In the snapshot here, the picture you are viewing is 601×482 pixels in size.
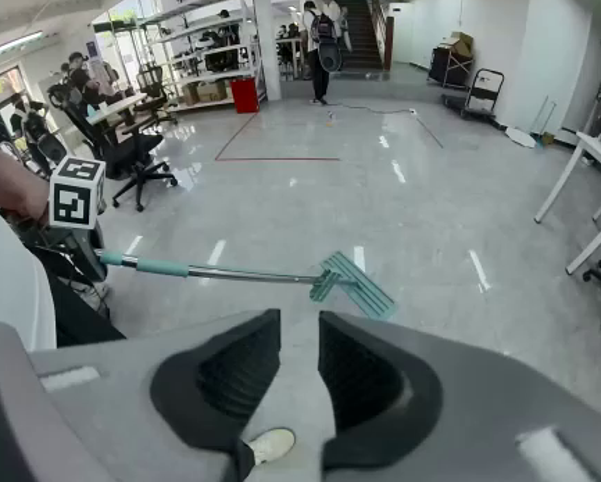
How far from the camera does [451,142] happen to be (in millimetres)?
1808

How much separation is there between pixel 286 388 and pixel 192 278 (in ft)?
2.266

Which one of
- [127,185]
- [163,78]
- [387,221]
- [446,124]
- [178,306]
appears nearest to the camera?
[178,306]

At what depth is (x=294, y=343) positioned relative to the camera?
82.8cm

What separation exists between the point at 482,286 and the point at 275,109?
302.6 centimetres

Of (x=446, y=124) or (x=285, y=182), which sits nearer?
(x=285, y=182)

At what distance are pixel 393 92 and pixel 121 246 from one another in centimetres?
393.4

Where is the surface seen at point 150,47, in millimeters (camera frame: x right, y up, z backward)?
(-2590, 3197, -2191)

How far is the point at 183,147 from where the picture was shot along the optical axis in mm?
2011

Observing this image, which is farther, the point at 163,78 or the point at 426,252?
the point at 163,78

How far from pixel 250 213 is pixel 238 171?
1.754 feet

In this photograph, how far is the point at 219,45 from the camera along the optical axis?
2.206m

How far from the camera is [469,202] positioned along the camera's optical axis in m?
1.261

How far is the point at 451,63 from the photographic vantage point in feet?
7.143

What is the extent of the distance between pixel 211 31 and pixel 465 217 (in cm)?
408.7

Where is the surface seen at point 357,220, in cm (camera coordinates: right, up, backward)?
(34.2, 12.1, -122.5)

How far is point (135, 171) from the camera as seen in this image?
1.371 m

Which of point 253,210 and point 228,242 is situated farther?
point 253,210

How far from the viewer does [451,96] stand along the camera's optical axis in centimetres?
252.0

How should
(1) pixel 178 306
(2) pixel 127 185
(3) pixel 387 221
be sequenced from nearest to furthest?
(1) pixel 178 306 < (3) pixel 387 221 < (2) pixel 127 185

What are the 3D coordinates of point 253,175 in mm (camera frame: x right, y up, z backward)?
(-373, 509, -1566)

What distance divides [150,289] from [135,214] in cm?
75.4

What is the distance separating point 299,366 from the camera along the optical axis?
77.3 centimetres
